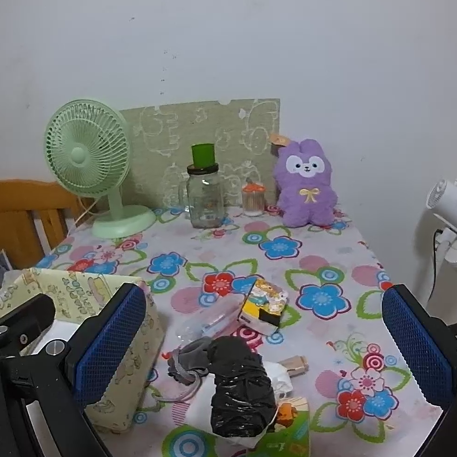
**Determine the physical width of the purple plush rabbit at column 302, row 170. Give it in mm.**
120 mm.

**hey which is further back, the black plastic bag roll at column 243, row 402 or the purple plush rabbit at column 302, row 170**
The purple plush rabbit.

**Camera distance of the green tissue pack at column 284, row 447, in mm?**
175 mm.

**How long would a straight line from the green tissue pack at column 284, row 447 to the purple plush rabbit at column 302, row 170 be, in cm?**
55.4 cm.

